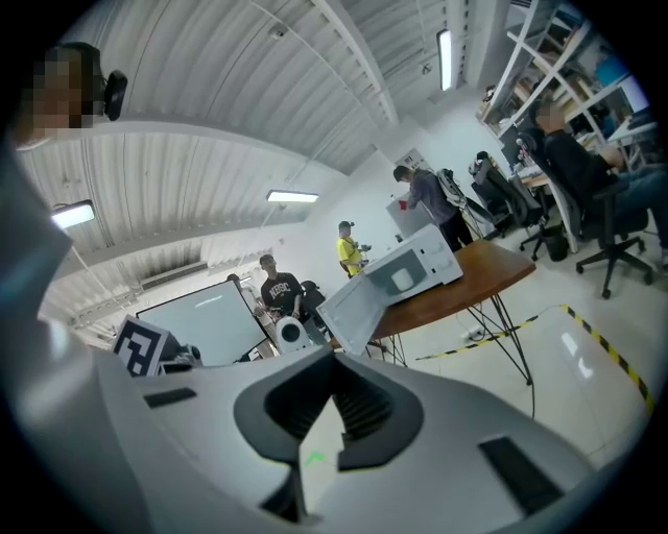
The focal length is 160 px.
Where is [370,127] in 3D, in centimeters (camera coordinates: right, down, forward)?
(66.9, -257.7, 234.6)

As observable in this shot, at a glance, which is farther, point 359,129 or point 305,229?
point 305,229

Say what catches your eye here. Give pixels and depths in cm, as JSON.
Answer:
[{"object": "cup", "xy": [402, 278], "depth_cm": 72.8}]

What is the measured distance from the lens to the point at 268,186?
7.927 feet

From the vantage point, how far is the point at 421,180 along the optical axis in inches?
54.73

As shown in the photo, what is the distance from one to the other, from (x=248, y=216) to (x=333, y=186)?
2.04 metres

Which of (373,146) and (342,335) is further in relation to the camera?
(373,146)

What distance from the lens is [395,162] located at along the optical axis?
258.9 centimetres

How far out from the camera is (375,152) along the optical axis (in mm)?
2867

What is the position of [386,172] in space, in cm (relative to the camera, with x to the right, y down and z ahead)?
(107.5, -190.6, 286.1)

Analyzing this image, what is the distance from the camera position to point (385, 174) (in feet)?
9.45

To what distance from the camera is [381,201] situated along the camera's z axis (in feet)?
10.05

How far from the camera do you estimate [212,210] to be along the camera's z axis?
2043 mm

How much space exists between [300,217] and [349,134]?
2382 millimetres

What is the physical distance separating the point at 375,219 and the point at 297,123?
2.27m

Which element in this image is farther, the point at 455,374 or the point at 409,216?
the point at 409,216

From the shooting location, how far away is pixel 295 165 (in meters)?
2.33

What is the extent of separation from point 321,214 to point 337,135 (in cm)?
191.8
